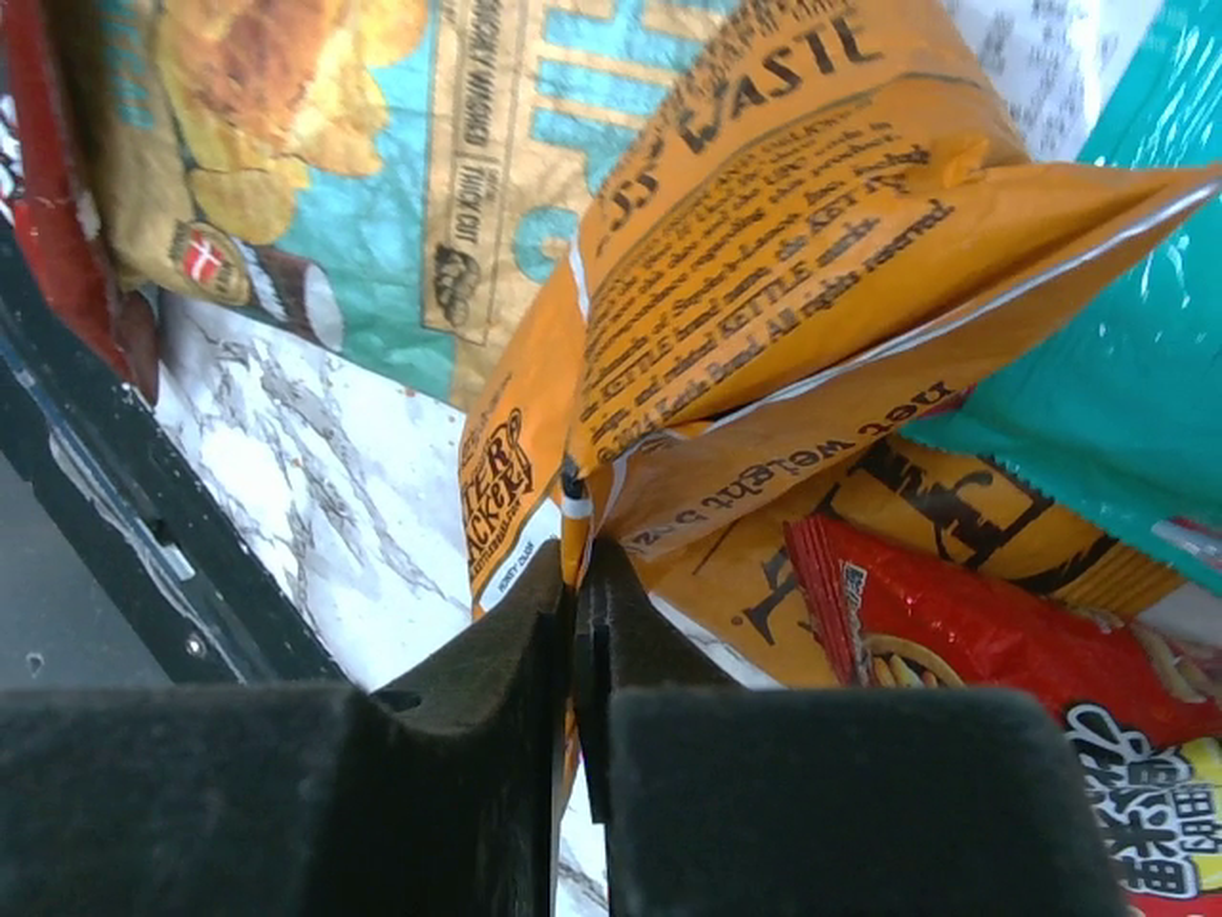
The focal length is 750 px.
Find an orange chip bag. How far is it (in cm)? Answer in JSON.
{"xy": [829, 237], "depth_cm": 9.4}
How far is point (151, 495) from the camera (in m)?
0.357
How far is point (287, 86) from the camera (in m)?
0.198
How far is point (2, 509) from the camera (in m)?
0.428
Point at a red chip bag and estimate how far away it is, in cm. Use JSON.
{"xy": [902, 619], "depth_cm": 15.8}
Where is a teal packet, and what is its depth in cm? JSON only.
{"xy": [1104, 419], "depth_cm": 14.1}
